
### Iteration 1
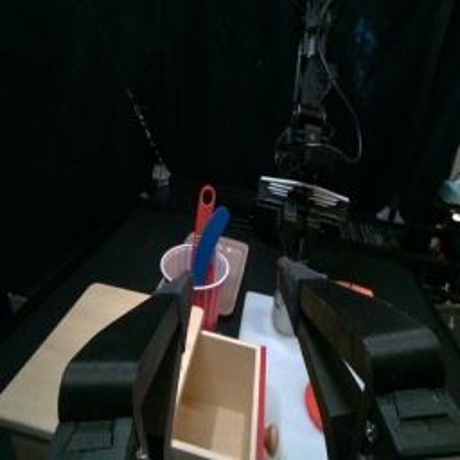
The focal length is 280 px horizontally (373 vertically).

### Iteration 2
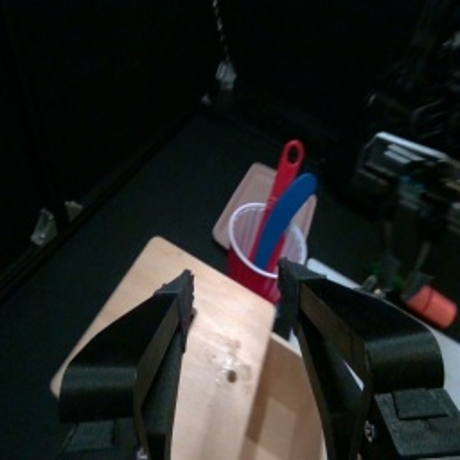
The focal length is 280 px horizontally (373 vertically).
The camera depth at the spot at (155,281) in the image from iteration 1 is fifty-six centimetres.
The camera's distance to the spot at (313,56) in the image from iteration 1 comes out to fifty-one centimetres.
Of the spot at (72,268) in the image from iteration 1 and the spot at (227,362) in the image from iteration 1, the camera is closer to the spot at (227,362) in the image from iteration 1.
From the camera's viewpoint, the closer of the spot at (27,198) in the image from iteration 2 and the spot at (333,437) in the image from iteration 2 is the spot at (333,437) in the image from iteration 2.
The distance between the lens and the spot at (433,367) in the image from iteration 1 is six centimetres.
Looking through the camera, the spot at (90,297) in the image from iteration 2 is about thirty-nine centimetres away.
